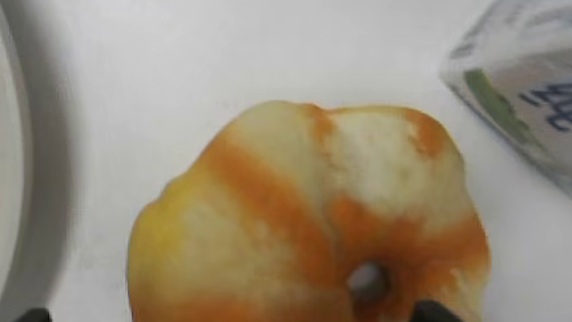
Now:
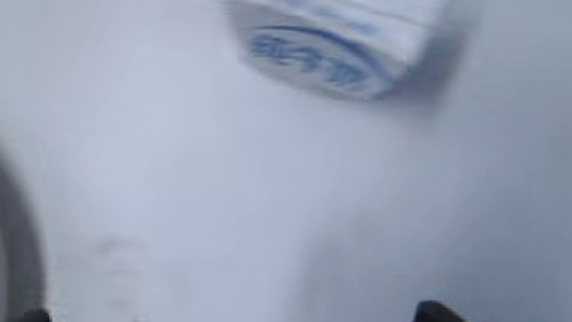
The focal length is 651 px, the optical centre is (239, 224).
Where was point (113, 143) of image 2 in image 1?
[220, 91]
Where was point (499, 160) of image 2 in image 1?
out of view
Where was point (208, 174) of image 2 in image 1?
hidden
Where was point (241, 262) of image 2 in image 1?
out of view
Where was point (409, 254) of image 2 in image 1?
out of view
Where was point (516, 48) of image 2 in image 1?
out of view
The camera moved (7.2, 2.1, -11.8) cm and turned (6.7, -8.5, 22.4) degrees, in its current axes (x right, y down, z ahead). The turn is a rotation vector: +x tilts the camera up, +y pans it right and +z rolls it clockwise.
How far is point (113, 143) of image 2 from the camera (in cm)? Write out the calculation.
Same point in image 1: (220, 91)
Lens distortion: small
Without the rotation = (220, 91) rotated by (-6.7, 8.5, -22.4) degrees = (280, 165)
Shift in x = 280 - 113 = 167 px
Pixels from centre = 280 - 239 = 41 px
Depth = (focal length * move right - pixels from centre * move ahead) / shift = (651 * 7.2 - 41 * (-11.8)) / 167 = (4687.2 - (-483.8)) / 167 = 5171 / 167 = 31.0 cm
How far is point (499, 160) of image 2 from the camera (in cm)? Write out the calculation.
Same point in image 1: out of view, so can't triangulate
Depth ≈ 28.6 cm
